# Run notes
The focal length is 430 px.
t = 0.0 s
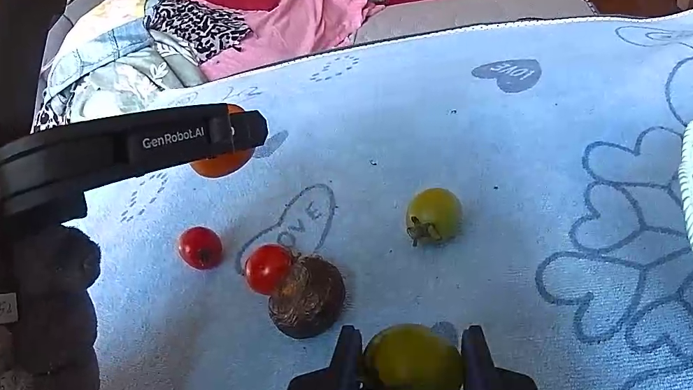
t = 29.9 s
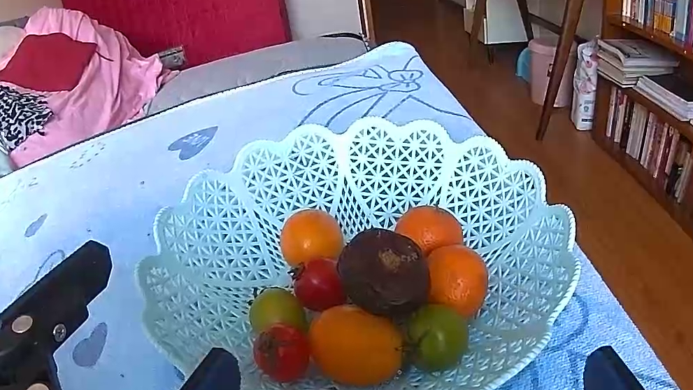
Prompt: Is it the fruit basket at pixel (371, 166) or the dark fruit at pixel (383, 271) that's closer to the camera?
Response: The dark fruit is nearer the lens.

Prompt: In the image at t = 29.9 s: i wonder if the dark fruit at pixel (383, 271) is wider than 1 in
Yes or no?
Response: Yes

